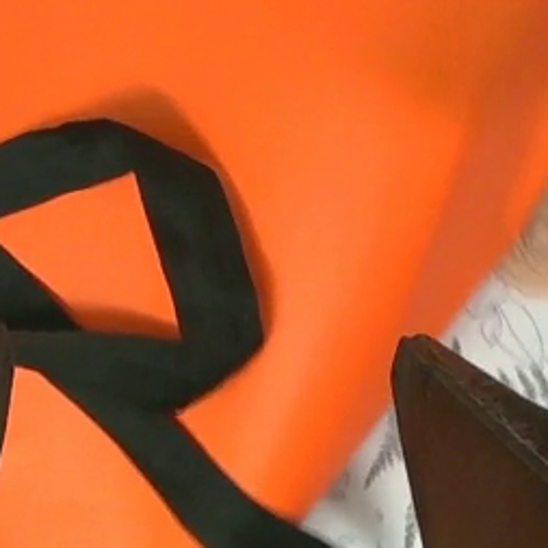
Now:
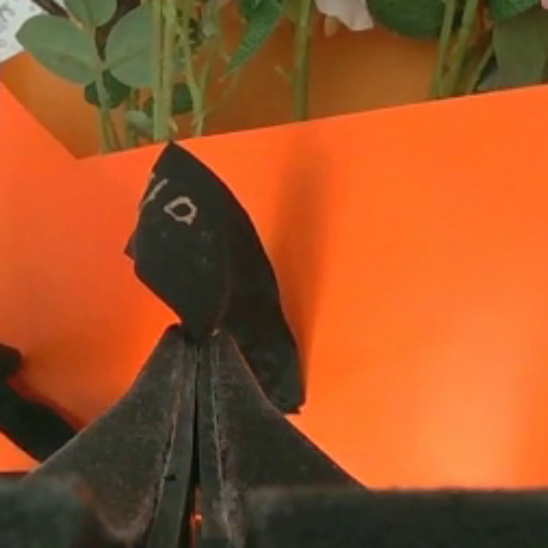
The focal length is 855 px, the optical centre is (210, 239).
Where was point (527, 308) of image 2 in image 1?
[373, 120]
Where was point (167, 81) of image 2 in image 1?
out of view
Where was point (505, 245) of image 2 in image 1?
[367, 53]
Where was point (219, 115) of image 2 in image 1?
out of view
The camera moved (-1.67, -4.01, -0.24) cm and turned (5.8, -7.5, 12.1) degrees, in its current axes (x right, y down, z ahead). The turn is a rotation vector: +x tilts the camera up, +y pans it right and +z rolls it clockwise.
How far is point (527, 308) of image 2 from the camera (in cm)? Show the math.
Match in image 1: (373, 120)
Lens distortion: small
Corrected for the turn = (373, 120) rotated by (-5.8, 7.5, -12.1) degrees = (469, 160)
Parallax in y = 160 − 308 = -148 px
Pixels from centre = 160 − 239 = -79 px
Depth = (focal length × move down − pixels from centre × move ahead) ÷ parallax = (855 × (-4.01) − (-79) × (-0.24)) ÷ (-148) = (-3428.55 − 18.96) ÷ (-148) = -3447.51 ÷ (-148) = 23.3 cm
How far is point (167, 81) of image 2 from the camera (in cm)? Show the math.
Match in image 1: out of view, so can't triangulate
Estimated depth ≈ 30.6 cm
